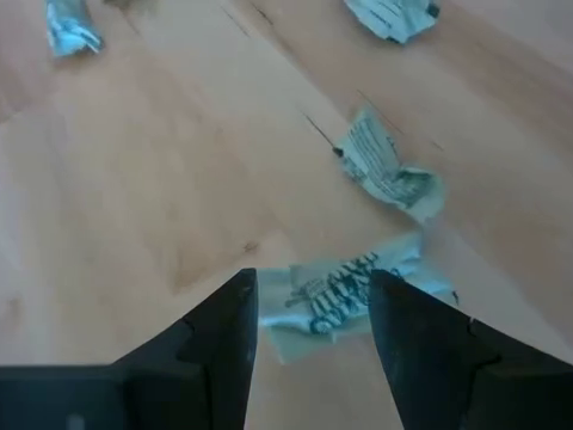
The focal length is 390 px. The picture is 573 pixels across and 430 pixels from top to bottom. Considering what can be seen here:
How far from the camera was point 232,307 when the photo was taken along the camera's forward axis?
0.261 ft

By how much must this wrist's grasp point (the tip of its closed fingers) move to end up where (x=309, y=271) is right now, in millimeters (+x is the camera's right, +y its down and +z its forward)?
(0, -1, 19)

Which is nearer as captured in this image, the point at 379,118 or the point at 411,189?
the point at 411,189

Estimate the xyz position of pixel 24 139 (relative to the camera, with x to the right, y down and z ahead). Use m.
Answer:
(-0.118, -0.034, 0.171)

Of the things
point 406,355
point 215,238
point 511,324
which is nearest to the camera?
point 406,355

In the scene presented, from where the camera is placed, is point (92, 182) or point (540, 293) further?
point (92, 182)

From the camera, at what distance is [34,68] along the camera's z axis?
0.621 ft

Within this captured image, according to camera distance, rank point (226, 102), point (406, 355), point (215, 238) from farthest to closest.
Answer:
point (226, 102), point (215, 238), point (406, 355)

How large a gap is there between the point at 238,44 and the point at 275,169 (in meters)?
0.07

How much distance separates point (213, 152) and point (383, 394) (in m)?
0.10

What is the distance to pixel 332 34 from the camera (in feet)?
0.56

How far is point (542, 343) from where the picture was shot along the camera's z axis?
0.11 metres

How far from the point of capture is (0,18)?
0.21m

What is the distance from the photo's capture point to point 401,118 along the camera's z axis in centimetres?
14.9

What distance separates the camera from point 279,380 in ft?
0.38

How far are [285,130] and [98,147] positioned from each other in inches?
3.18

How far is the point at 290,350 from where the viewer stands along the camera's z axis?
0.394 feet

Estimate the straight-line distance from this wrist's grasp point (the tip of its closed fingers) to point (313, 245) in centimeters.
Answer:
2.5

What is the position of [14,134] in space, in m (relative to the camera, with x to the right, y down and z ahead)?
(-0.124, -0.037, 0.173)

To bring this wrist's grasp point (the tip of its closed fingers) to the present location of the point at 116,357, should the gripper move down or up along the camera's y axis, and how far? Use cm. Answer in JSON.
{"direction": "down", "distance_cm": 2.7}

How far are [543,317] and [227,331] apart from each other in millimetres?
99

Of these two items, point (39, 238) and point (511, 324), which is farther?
point (39, 238)

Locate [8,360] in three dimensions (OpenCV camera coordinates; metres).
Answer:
(-0.097, 0.050, 0.131)

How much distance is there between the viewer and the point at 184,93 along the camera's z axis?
169 millimetres

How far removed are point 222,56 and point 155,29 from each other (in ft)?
0.14

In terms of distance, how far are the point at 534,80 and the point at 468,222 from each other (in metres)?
0.07

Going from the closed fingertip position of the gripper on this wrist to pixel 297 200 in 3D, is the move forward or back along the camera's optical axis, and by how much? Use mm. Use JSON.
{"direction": "forward", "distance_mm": 31}
